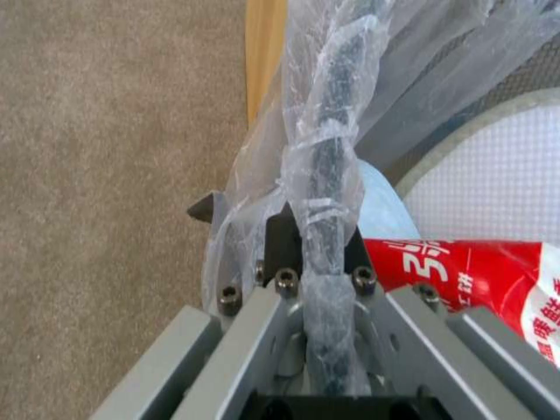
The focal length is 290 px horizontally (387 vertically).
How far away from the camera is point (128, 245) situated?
0.370 meters

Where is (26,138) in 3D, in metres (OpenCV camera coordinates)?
(-0.363, -0.079, 0.405)

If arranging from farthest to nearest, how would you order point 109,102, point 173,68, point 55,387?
point 173,68 → point 109,102 → point 55,387

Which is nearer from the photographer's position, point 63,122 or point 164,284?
point 164,284

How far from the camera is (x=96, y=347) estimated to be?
1.043 ft

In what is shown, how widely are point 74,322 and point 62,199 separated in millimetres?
132

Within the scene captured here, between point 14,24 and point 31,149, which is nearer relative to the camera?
point 31,149

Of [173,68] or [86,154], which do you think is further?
[173,68]

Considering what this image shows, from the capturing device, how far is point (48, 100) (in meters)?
0.439

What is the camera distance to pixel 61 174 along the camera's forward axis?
0.392 metres

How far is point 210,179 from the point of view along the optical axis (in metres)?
0.434

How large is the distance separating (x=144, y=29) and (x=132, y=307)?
0.411 metres

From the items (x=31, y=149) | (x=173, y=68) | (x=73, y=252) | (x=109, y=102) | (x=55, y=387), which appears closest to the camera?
(x=55, y=387)

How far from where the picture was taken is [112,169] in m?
0.409

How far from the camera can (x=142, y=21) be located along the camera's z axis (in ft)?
1.805

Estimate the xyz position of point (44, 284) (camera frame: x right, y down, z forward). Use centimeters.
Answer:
(-27.8, 6.4, 33.2)

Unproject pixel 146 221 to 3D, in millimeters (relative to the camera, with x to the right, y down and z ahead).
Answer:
(-181, 10, 387)

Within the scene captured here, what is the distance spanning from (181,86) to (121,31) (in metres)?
0.156

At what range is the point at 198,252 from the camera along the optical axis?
0.386 m

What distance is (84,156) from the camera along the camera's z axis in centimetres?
40.9

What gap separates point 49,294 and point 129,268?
0.087 metres

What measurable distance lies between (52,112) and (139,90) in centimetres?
12.7

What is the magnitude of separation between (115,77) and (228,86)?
0.190m
